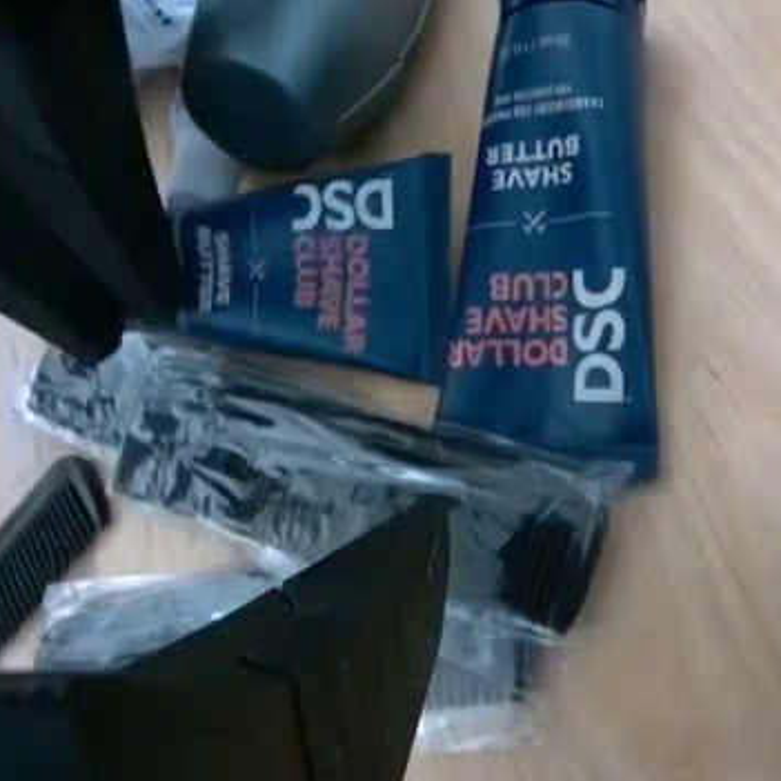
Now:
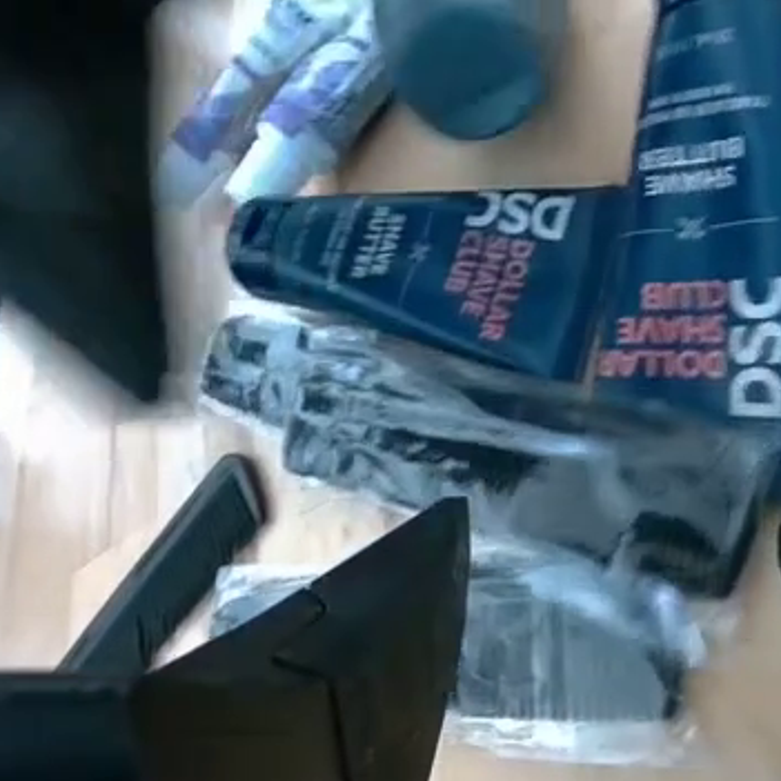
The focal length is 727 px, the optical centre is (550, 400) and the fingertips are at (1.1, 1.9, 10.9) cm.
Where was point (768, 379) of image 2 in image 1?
[608, 365]
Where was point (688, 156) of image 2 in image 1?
[529, 153]
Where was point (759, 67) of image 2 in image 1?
[596, 71]
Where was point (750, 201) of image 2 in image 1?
[588, 196]
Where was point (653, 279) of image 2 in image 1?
[498, 271]
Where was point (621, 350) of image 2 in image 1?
[470, 340]
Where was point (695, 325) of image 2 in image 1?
[539, 315]
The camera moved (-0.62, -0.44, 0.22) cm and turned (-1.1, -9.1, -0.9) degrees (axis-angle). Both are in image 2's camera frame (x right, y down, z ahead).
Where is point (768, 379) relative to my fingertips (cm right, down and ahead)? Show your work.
Same point in image 1: (608, 365)
Lens distortion: small
Corrected for the turn = (608, 365) rotated by (1.1, 9.1, 0.9) degrees = (728, 352)
Shift in x = 728 − 768 = -40 px
Pixels from centre = 728 − 550 = 178 px
Depth = (focal length × move right − pixels from centre × move ahead) ÷ shift = (727 × (-0.62) − 178 × 0.22) ÷ (-40) = (-450.74 − 39.16) ÷ (-40) = -489.9 ÷ (-40) = 12.2 cm
Right of the camera = (x − centre x) × depth ÷ focal length = (768 − 550) × 12.2 ÷ 727 = 3.7 cm
Down from the camera = (y − centre y) × depth ÷ focal length = (379 − 400) × 12.2 ÷ 727 = -0.4 cm
Offset = (right, down, depth) − fingertips = (3.7, -0.4, 12.2) − (1.1, 1.9, 10.9) = (2.6, -2.3, 1.3) cm
Is that point where the fingertips would close? no
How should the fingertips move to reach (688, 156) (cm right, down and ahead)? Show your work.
Same point in image 1: (529, 153)
Lens distortion: small
Corrected for the turn = (529, 153) rotated by (1.1, 9.1, 0.9) degrees = (649, 136)
Shift in x = 649 − 688 = -39 px
Pixels from centre = 649 − 550 = 99 px
Depth = (focal length × move right − pixels from centre × move ahead) ÷ shift = (727 × (-0.62) − 99 × 0.22) ÷ (-39) = (-450.74 − 21.78) ÷ (-39) = -472.52 ÷ (-39) = 12.1 cm
Right of the camera = (x − centre x) × depth ÷ focal length = (688 − 550) × 12.1 ÷ 727 = 2.3 cm
Down from the camera = (y − centre y) × depth ÷ focal length = (156 − 400) × 12.1 ÷ 727 = -4.1 cm
Offset = (right, down, depth) − fingertips = (2.3, -4.1, 12.1) − (1.1, 1.9, 10.9) = (1.2, -6.0, 1.2) cm
Is that point where the fingertips would close? no
